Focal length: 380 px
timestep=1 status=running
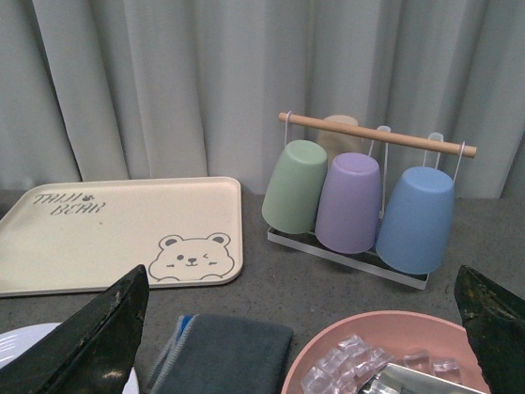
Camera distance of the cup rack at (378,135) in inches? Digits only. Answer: 19.0
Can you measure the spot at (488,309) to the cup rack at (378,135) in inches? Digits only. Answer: 16.6
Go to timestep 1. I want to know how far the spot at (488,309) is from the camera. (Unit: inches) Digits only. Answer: 3.4
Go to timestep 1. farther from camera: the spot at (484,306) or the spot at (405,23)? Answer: spot at (405,23)
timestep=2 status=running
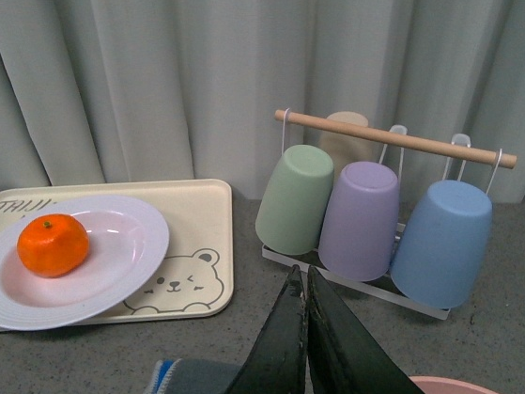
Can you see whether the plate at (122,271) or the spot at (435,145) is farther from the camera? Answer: plate at (122,271)
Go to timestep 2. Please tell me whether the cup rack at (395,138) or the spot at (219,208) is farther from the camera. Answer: spot at (219,208)
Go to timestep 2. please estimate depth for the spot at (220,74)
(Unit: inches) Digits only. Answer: 19.7
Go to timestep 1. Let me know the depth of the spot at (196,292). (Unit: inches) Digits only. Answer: 18.8
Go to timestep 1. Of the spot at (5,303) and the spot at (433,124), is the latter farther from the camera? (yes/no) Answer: Yes
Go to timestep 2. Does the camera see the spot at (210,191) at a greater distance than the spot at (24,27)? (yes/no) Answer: Yes
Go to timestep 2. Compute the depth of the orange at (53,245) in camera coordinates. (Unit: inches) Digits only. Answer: 16.8
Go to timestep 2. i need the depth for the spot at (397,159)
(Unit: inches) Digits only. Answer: 17.7
